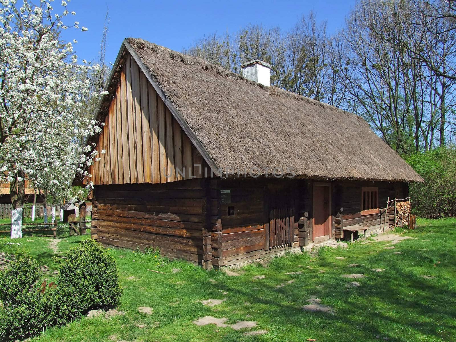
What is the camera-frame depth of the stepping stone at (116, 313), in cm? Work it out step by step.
Edges: (105, 317), (124, 312)
Physical span across the line of sight ≈ 30.1 cm
Apparent span = sqrt((124 - 105)^2 + (317 - 312)^2) = 20 px
Focal length ≈ 350 px
Depth = focal length * physical span / apparent span = 350 * 30.1 / 20 = 526.8 cm
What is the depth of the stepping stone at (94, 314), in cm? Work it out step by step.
Edges: (86, 315), (104, 311)
Physical span across the line of sight ≈ 26.7 cm
Apparent span = sqrt((104 - 86)^2 + (315 - 311)^2) = 18 px
Depth = focal length * physical span / apparent span = 350 * 26.7 / 18 = 519.2 cm
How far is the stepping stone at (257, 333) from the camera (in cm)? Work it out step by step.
Edges: (244, 334), (267, 331)
Physical span across the line of sight ≈ 31.8 cm
Apparent span = sqrt((267 - 244)^2 + (334 - 331)^2) = 23 px
Depth = focal length * physical span / apparent span = 350 * 31.8 / 23 = 483.9 cm
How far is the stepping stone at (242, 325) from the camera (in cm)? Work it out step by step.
Edges: (231, 326), (256, 322)
Physical span across the line of sight ≈ 37.4 cm
Apparent span = sqrt((256 - 231)^2 + (326 - 322)^2) = 25 px
Depth = focal length * physical span / apparent span = 350 * 37.4 / 25 = 523.6 cm
